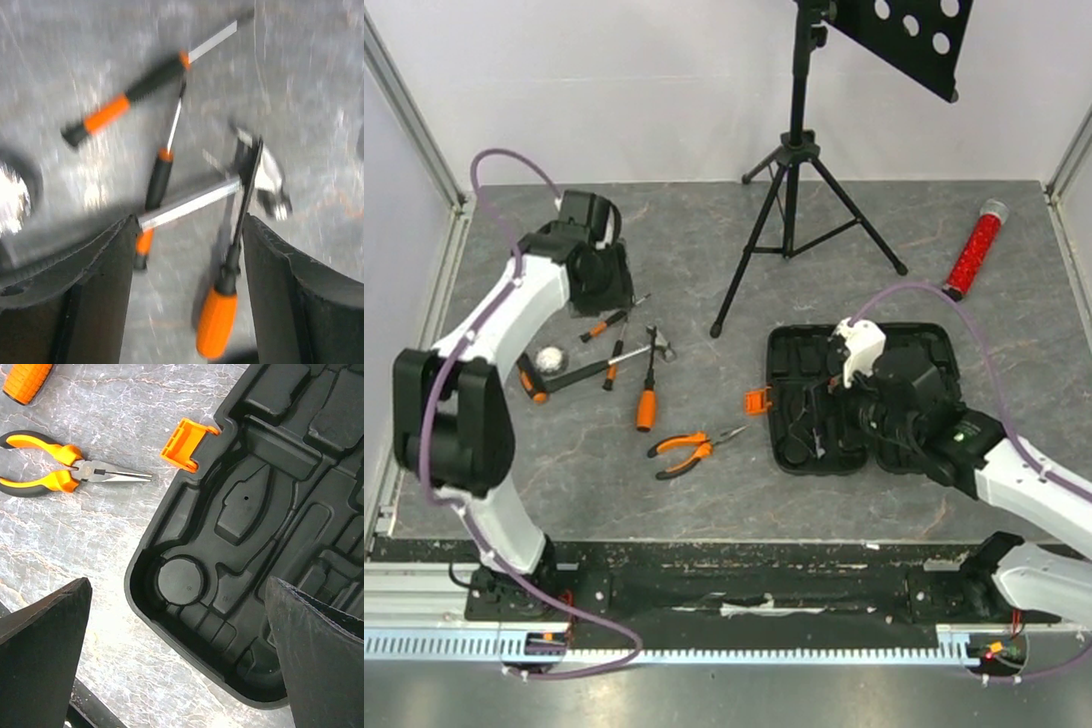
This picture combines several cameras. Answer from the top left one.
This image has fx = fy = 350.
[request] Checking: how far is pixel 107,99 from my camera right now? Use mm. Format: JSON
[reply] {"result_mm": 229}
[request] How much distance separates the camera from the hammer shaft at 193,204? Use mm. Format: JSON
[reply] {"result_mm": 241}
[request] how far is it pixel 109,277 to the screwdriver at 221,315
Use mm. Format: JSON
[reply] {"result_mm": 194}
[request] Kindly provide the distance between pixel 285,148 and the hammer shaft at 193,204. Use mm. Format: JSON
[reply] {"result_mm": 78}
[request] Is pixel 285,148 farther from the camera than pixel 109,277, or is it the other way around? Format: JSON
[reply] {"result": "pixel 285,148"}
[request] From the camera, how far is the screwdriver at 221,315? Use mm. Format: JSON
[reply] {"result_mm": 266}
